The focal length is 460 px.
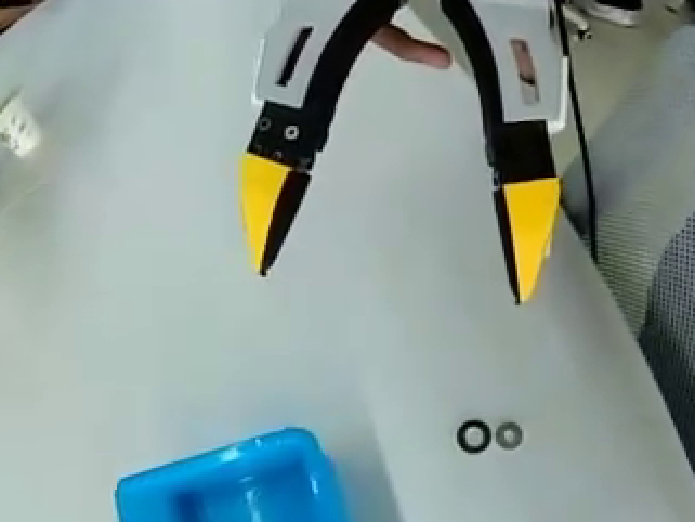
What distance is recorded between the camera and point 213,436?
262 mm

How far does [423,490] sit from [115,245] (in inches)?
12.43

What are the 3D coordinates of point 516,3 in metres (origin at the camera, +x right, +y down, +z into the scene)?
(0.058, -0.100, 0.144)

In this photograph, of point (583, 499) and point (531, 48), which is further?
point (583, 499)

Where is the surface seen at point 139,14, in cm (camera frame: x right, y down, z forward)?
(-36.7, -44.6, 65.6)

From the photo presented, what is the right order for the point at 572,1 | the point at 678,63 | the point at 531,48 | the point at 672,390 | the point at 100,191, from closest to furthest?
the point at 531,48, the point at 678,63, the point at 672,390, the point at 100,191, the point at 572,1

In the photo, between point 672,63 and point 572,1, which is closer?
point 672,63

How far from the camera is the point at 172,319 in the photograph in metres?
0.312

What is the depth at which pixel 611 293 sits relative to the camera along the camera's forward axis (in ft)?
0.849

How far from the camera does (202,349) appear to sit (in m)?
0.294

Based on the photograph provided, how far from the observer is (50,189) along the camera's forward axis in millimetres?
441

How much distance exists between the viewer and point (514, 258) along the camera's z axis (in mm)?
158

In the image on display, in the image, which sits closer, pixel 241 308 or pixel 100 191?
pixel 241 308

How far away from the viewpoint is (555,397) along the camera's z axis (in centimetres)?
23.3

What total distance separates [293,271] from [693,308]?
0.265 metres

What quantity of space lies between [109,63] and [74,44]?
0.236 m

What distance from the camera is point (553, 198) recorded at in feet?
0.497

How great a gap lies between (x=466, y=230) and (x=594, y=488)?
18.3 cm

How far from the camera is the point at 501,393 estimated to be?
0.241 metres

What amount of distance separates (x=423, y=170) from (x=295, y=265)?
11.7 centimetres

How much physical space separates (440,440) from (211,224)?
0.234 meters

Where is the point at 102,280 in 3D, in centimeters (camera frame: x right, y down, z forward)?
(-20.7, 0.7, 34.8)

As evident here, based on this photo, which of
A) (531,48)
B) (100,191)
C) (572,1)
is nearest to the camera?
(531,48)
